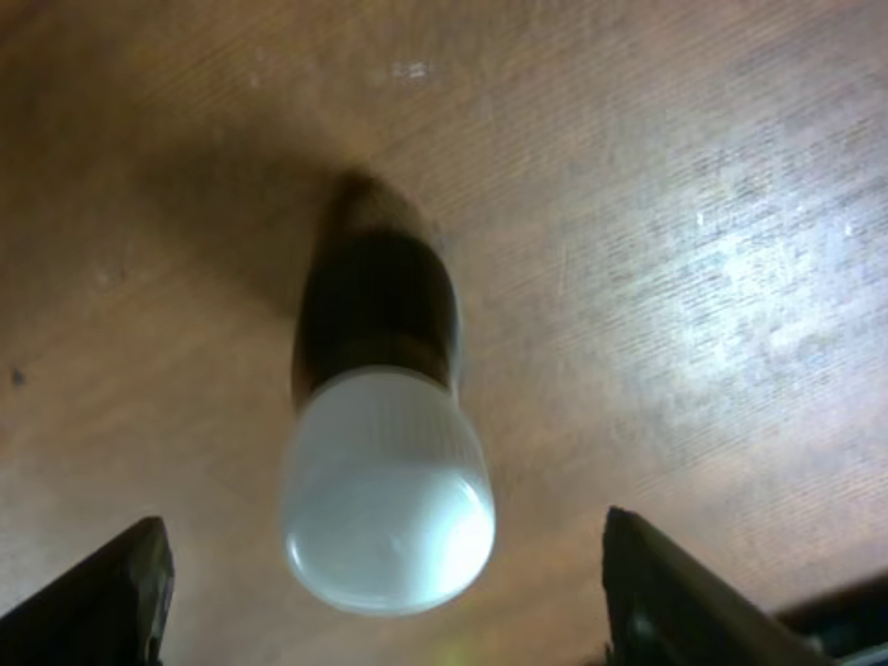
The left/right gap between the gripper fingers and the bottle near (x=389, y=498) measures three millimetres right.
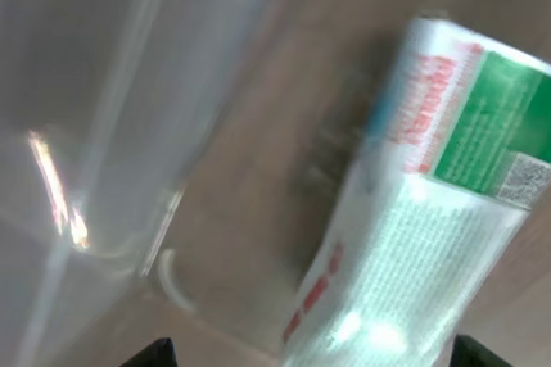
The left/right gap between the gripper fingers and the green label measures fifty-four millimetres right.
